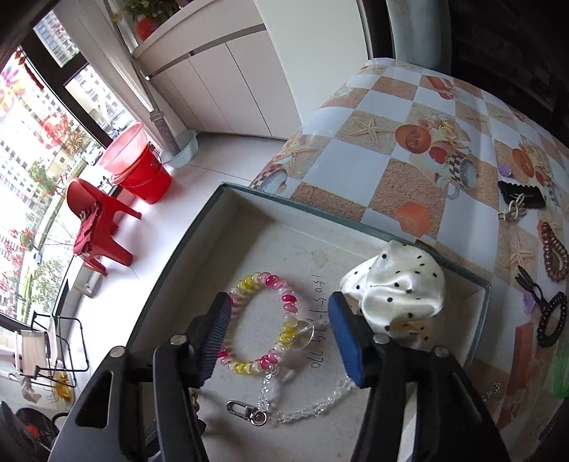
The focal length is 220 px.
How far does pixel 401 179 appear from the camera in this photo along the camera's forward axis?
0.538ft

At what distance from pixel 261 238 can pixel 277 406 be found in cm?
12.6

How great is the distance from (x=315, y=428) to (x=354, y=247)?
0.13 metres

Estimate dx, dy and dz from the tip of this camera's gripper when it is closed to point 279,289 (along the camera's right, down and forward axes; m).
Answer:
(-0.001, -0.006, 0.011)

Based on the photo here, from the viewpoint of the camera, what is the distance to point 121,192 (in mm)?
1278

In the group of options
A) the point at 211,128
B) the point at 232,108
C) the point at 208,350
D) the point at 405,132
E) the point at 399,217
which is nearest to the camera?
the point at 208,350

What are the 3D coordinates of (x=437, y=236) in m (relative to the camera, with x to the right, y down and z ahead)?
(0.122, -0.005, 0.136)

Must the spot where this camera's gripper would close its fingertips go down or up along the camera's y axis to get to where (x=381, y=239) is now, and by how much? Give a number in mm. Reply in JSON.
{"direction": "up", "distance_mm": 38}

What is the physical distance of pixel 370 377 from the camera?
61 mm

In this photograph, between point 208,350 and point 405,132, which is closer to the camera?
point 208,350

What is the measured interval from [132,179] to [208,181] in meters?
0.48

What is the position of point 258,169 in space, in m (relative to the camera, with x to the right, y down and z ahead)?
(-0.103, -0.364, 1.046)

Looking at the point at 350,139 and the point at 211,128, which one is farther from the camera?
the point at 211,128

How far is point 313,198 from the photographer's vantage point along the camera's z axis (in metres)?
0.18

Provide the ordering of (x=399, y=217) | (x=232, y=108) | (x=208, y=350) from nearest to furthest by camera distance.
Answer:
(x=208, y=350) < (x=399, y=217) < (x=232, y=108)

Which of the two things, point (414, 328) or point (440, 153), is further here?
point (440, 153)

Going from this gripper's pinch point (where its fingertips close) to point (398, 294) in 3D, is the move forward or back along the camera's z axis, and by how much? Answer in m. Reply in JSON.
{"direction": "back", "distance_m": 0.045}

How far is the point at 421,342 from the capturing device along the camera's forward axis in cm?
7.8

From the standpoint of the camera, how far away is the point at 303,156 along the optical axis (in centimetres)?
20.5

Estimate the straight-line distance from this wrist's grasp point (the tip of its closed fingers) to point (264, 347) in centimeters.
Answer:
3.6

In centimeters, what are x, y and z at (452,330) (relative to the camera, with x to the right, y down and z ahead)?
(11.3, 5.7, 10.1)

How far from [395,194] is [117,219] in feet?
5.76

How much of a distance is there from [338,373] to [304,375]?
0.02 metres

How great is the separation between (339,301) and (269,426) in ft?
0.33

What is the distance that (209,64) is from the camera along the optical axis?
690 mm

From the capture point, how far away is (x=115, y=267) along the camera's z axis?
1.13 meters

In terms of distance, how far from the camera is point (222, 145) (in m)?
1.25
